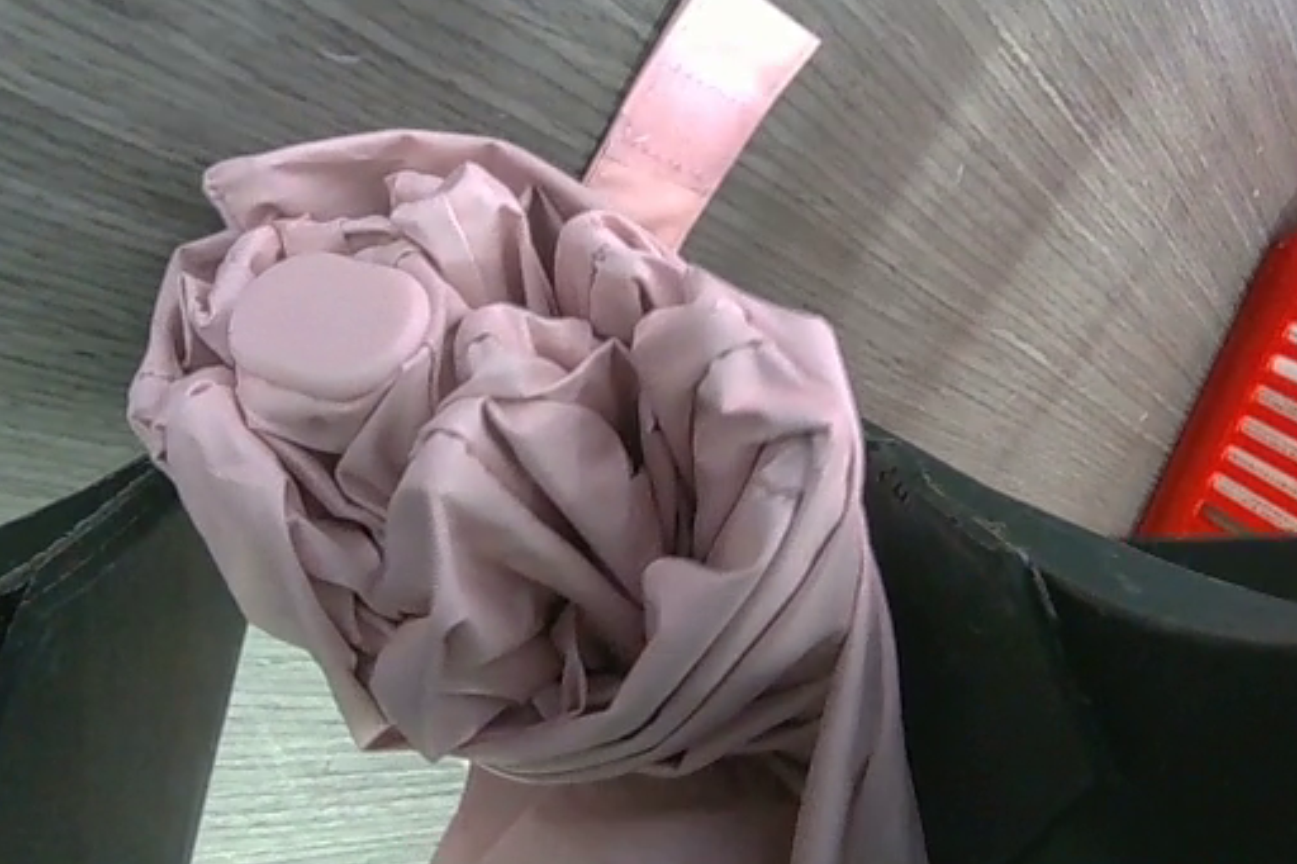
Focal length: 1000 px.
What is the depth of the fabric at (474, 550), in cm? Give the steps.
Real span ≈ 6.5 cm
Opposite edges: (233, 587), (859, 492)
Span in pixels = √((859 - 233)² + (587 - 492)²) = 633 px
Depth = focal length · real span / span in pixels = 1000 · 6.5 / 633 = 10.3 cm
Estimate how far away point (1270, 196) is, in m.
0.341
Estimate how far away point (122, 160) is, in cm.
12.3
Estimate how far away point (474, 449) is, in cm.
9.6
